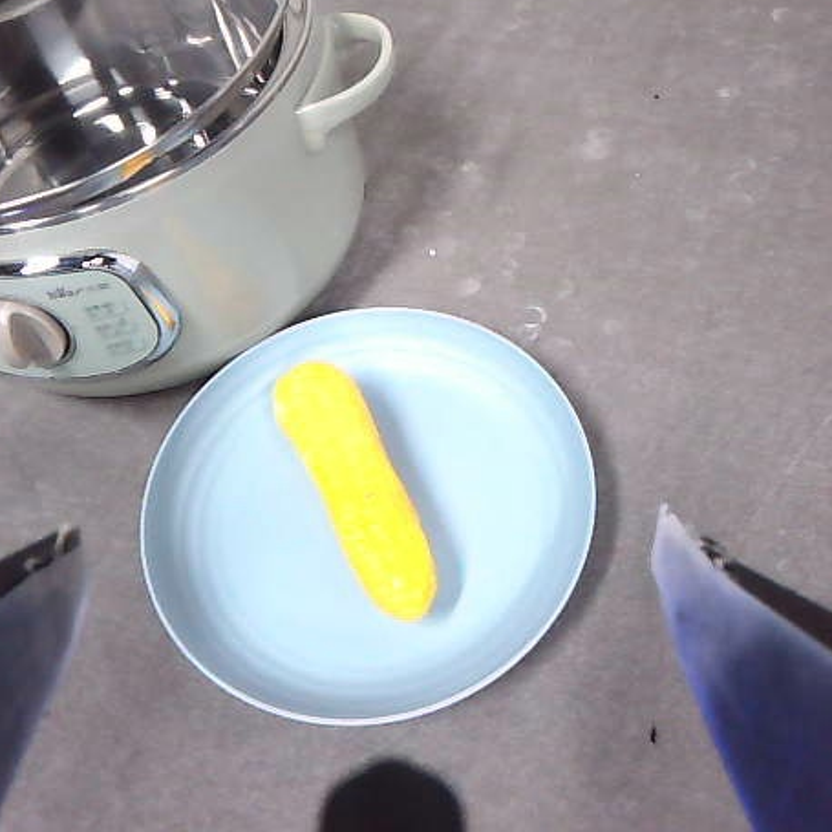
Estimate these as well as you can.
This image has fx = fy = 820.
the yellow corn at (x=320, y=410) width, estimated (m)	0.033
